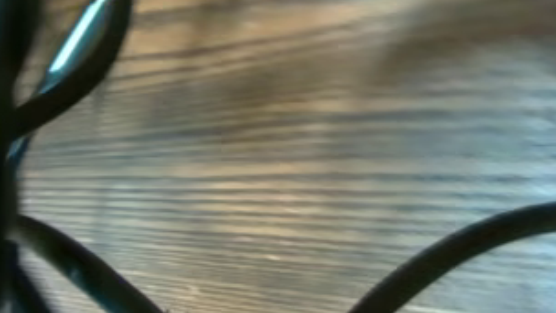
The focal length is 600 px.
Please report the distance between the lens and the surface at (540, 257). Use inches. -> 5.2
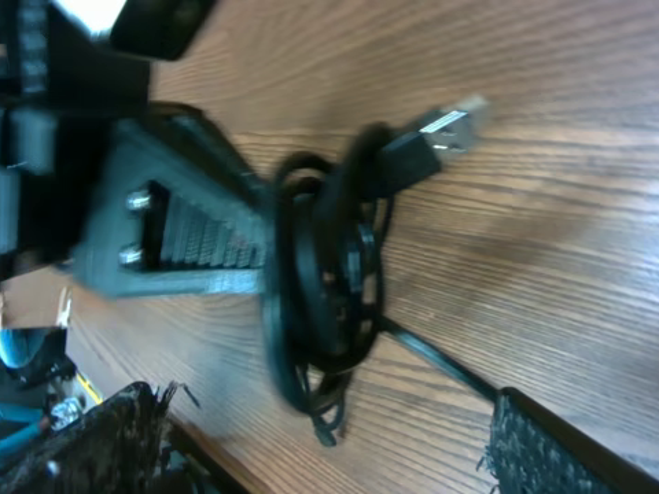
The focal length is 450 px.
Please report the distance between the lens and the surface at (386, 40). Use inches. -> 13.8
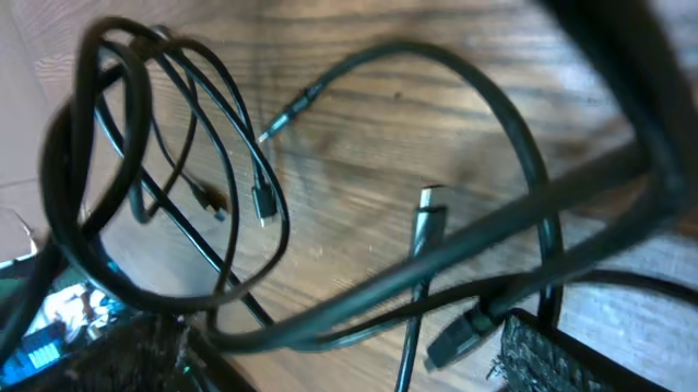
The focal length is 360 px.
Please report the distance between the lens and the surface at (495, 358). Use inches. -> 5.9
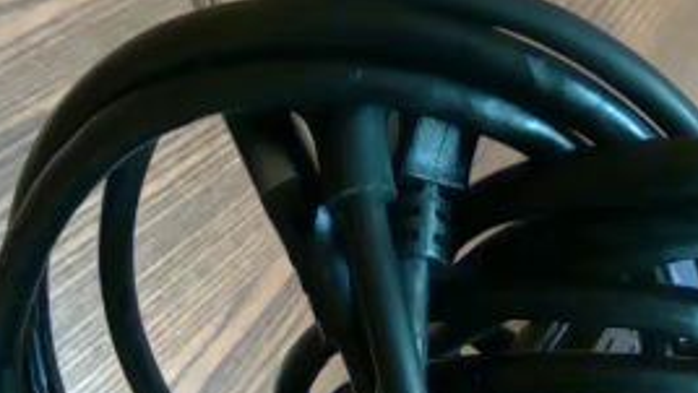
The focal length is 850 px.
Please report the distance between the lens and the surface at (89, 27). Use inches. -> 9.1
